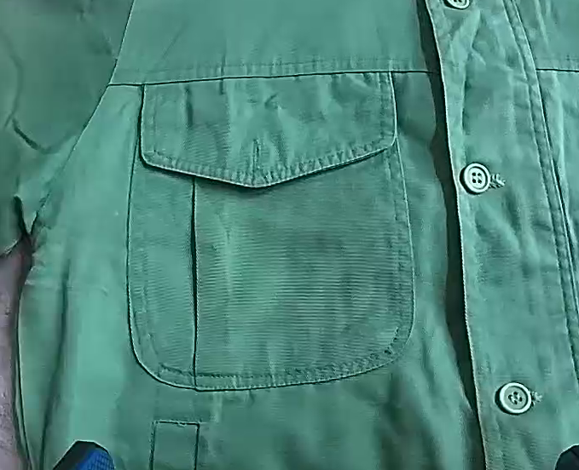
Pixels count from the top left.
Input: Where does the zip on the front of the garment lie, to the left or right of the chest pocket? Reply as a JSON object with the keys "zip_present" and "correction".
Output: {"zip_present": false, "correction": "No zip is visible; there are buttons to the right of the chest pocket."}
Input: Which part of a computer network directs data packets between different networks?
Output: A router
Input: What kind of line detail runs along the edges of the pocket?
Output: Lines of stitching run along the edges of the pocket.
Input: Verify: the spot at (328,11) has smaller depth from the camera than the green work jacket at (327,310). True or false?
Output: false
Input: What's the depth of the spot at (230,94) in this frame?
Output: 28.2 cm
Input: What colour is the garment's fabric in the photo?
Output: Green
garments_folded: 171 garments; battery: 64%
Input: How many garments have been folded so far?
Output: 171 garments
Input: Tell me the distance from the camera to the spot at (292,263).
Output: 25.6 cm
